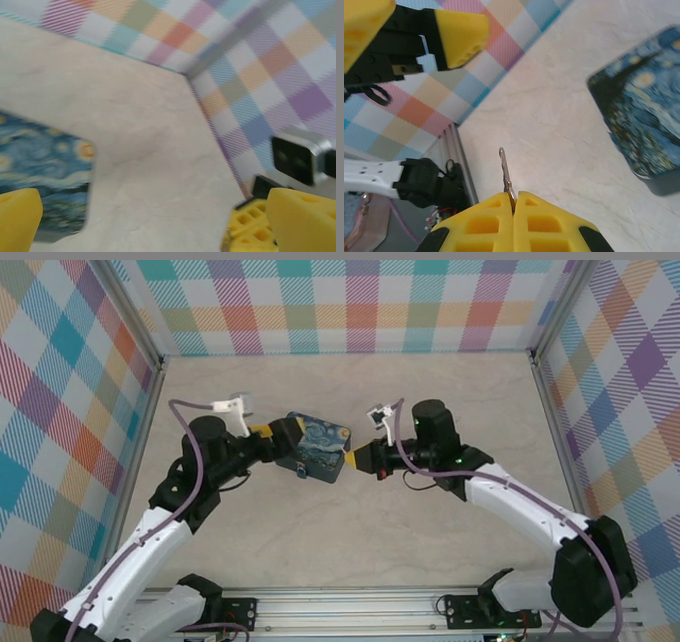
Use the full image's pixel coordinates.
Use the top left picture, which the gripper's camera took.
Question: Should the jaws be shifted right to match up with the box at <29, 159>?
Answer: no

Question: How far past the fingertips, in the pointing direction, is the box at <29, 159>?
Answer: 15.1 cm

